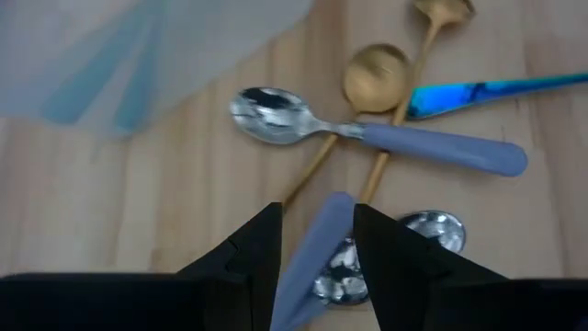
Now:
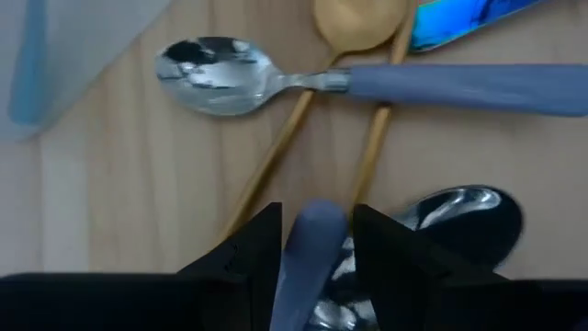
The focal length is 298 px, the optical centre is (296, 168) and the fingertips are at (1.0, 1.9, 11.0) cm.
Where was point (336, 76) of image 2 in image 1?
[355, 128]
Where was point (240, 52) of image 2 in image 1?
[294, 104]
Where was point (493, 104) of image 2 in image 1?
[457, 161]
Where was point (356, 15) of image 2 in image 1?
[371, 88]
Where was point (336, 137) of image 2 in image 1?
[349, 169]
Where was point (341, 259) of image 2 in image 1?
[342, 246]
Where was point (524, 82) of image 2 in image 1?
[478, 150]
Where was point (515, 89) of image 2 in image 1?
[472, 154]
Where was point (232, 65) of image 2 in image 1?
[288, 112]
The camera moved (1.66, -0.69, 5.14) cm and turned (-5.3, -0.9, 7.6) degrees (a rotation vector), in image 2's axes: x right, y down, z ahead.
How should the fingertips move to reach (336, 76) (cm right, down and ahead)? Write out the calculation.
Match in image 1: (355, 128)
Lens distortion: small
With the camera's turn undone = (355, 128) rotated by (5.3, 0.9, -7.6) degrees = (353, 91)
Parallax in x = 353 - 336 = 17 px
Pixels from centre = 353 - 296 = 57 px
Depth = (focal length × move right - pixels from centre × move ahead) / parallax = (298 × 1.66 - 57 × 5.14) / 17 = (494.68 - 292.98) / 17 = 201.7 / 17 = 11.9 cm
Right of the camera = (x - centre x) × depth / focal length = (336 - 296) × 11.9 / 298 = 1.6 cm
Down from the camera = (y - centre y) × depth / focal length = (76 - 168) × 11.9 / 298 = -3.7 cm
Offset = (right, down, depth) - fingertips = (1.6, -3.7, 11.9) - (1.0, 1.9, 11.0) = (0.6, -5.6, 0.9) cm
Between the fingers? no
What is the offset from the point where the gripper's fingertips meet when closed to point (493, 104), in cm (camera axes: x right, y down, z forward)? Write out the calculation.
Match in image 1: (457, 161)
Lens distortion: small
With the camera's turn undone = (457, 161) rotated by (5.3, 0.9, -7.6) degrees = (460, 111)
Parallax in x = 460 - 493 = -33 px
Pixels from centre = 460 - 296 = 164 px
Depth = (focal length × move right - pixels from centre × move ahead) / parallax = (298 × 1.66 - 164 × 5.14) / (-33) = (494.68 - 842.96) / (-33) = -348.28 / (-33) = 10.6 cm
Right of the camera ≈ 7.2 cm
Down from the camera ≈ -2.3 cm
Offset = (right, down, depth) - fingertips = (7.2, -2.3, 10.6) - (1.0, 1.9, 11.0) = (6.2, -4.2, -0.4) cm
Between the fingers? no
